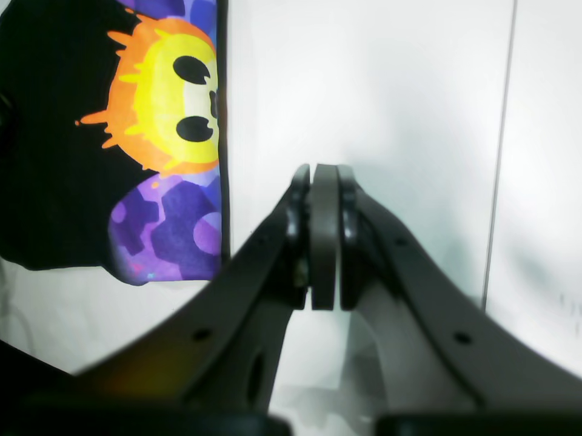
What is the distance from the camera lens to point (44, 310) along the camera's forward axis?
0.997ft

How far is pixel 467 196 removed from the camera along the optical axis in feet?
0.480

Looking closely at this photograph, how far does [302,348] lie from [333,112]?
0.132 m

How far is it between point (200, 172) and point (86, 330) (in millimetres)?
172

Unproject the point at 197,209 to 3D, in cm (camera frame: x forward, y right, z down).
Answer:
(20.3, -5.4, -0.5)

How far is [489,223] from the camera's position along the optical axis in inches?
5.58

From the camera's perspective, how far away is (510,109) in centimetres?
13.8

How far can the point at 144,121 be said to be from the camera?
208 mm

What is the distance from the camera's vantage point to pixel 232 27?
209 mm

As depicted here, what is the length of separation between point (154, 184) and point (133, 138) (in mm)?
33

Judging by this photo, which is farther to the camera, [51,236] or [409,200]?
[51,236]

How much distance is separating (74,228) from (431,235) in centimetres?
25.2

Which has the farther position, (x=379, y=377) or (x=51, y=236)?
(x=51, y=236)

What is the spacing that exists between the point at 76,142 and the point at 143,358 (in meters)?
0.247

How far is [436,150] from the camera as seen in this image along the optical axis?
0.500ft

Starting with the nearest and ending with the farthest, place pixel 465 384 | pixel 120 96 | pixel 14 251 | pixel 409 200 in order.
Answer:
pixel 465 384 < pixel 409 200 < pixel 120 96 < pixel 14 251

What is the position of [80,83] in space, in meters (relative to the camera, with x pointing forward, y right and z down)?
(0.250, -0.145, -0.094)

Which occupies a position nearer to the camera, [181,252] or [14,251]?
[181,252]

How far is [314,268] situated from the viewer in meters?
0.088

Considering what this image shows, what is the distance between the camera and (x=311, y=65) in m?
0.183

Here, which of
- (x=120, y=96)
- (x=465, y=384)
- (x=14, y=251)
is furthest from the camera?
(x=14, y=251)

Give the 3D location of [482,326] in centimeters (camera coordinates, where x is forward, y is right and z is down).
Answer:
(5.7, 3.5, 2.0)

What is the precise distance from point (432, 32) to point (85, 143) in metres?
0.231
